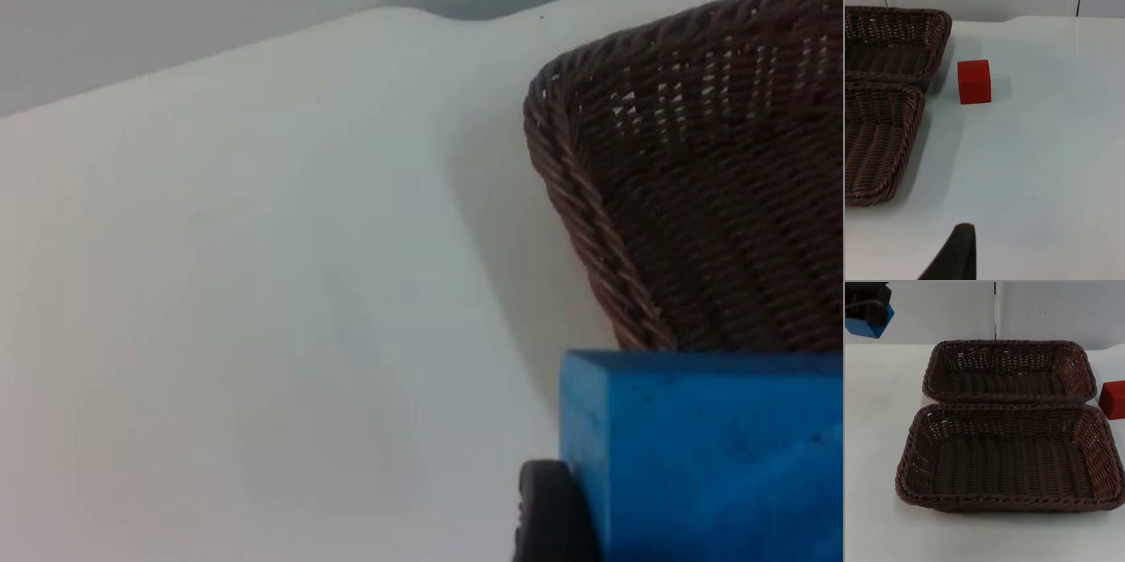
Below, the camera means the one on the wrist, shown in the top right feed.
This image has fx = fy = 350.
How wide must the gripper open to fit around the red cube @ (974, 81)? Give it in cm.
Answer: Approx. 4.9 centimetres
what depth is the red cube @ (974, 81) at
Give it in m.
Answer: Approx. 0.540 metres
